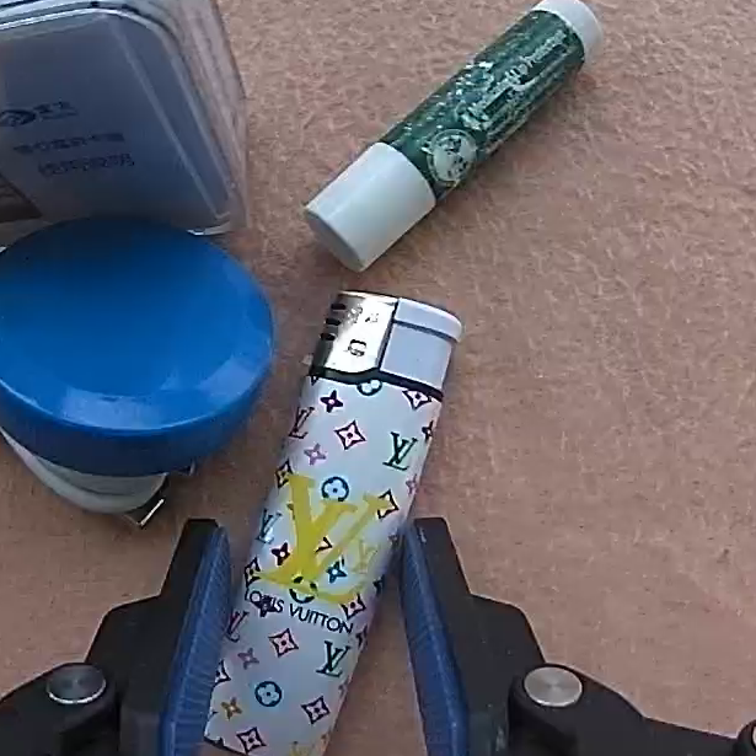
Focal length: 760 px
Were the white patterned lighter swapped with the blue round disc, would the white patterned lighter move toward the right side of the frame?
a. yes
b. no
b
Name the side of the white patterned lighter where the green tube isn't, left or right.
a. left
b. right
a
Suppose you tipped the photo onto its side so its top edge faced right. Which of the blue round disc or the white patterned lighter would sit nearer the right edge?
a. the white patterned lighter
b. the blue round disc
b
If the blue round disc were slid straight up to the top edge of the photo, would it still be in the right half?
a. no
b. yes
a
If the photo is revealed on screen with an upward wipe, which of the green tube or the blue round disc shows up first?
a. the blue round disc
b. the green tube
a
